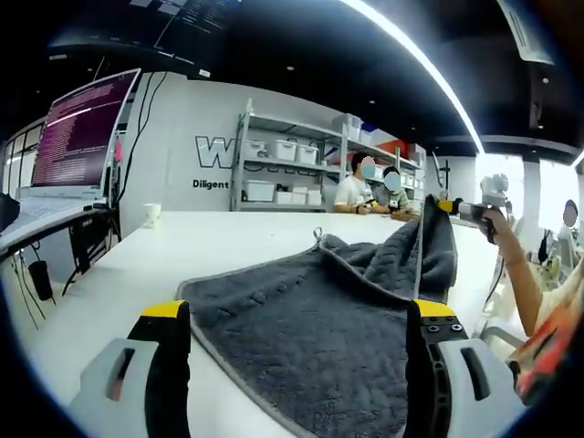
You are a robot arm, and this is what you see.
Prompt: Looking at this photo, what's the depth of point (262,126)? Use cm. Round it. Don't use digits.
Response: two hundred fifty-two centimetres

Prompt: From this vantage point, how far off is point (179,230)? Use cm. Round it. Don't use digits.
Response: fifty-seven centimetres

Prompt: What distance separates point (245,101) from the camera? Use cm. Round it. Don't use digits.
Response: two hundred fifty-three centimetres

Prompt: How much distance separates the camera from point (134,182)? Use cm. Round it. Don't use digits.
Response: one hundred eighty-five centimetres

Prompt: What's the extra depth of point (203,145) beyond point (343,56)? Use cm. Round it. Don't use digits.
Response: sixty centimetres

